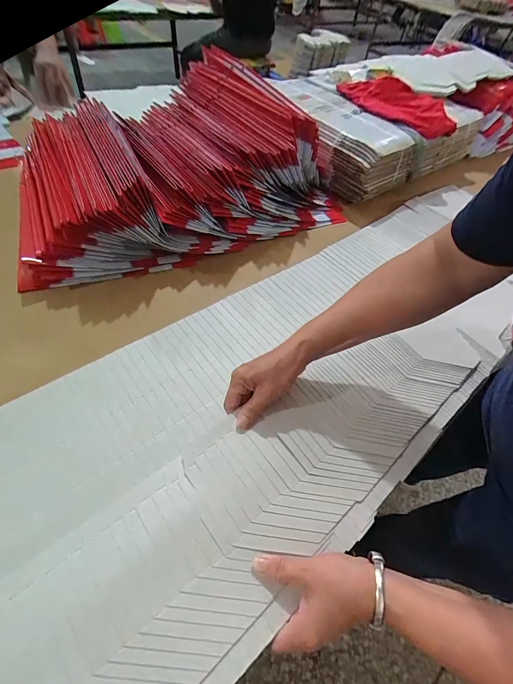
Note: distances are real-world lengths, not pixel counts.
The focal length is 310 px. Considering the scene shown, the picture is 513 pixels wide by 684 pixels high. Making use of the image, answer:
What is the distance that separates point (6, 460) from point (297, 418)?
0.353 m

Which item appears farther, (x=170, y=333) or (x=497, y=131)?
(x=497, y=131)

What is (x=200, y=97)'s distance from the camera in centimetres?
69.2

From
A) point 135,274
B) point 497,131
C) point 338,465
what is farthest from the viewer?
point 497,131

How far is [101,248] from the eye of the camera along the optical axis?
528 mm

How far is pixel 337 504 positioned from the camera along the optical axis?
0.354m

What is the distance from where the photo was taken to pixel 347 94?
860 millimetres

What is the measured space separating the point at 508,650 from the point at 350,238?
2.150 feet

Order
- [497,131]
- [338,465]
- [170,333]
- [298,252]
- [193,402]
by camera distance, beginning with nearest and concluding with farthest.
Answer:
[338,465] → [193,402] → [170,333] → [298,252] → [497,131]

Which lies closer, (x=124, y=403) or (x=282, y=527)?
(x=282, y=527)

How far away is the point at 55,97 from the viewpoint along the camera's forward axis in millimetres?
960

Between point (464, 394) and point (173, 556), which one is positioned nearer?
point (173, 556)

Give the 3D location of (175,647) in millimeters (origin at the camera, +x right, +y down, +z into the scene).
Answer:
(-69, 262, 269)

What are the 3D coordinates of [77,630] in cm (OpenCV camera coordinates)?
(-15.1, 24.4, 26.4)

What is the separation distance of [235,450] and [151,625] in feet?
0.541

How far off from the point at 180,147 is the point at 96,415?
0.520m

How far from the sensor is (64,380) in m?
0.423

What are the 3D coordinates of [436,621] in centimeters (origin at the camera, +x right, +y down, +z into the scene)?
(14.2, 22.2, 24.9)

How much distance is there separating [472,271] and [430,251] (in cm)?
4.5

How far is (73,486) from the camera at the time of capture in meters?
0.348

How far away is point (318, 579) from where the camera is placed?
28.0 centimetres

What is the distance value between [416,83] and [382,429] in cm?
118.5

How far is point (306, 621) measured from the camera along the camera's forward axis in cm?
27.3
